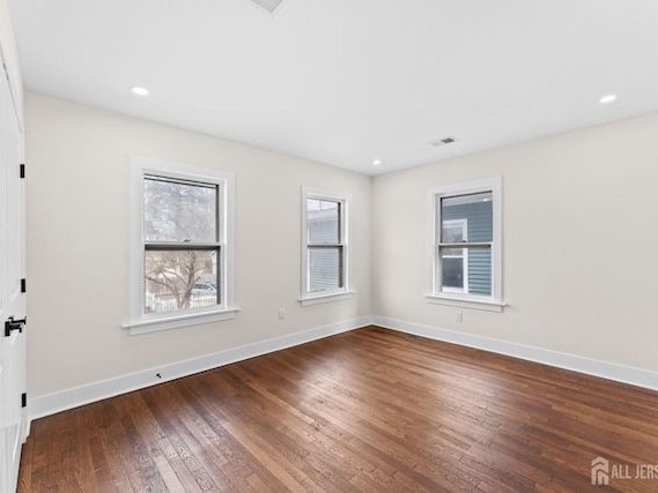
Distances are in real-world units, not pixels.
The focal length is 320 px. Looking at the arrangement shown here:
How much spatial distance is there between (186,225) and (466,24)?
3009 millimetres

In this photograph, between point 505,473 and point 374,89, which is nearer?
point 505,473

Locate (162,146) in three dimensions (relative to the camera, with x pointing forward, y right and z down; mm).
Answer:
(3194, -1629, -989)

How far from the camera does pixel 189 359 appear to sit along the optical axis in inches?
132

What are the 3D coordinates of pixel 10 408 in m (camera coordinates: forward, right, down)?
(1.61, -1.54, 0.78)

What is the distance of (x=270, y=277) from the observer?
13.1 ft

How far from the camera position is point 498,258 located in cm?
378

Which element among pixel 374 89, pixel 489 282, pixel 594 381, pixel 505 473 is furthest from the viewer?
pixel 489 282

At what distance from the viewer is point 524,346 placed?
3579 mm

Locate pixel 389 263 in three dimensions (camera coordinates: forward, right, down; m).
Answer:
(5.06, 0.97, 0.28)

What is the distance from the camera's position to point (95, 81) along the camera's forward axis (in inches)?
95.3

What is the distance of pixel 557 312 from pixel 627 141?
5.96 ft

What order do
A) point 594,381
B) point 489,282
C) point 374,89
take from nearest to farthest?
point 374,89 < point 594,381 < point 489,282

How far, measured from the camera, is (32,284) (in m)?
2.55

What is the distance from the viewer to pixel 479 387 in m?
2.88

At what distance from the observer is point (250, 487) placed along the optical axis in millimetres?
1762

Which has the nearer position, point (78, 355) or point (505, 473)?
point (505, 473)

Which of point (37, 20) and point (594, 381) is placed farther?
point (594, 381)

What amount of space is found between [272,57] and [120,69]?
1.09m

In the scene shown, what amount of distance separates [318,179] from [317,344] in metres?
2.30

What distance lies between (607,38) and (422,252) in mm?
3100

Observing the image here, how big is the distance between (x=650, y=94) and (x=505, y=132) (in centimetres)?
111

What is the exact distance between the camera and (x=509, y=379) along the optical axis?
303cm
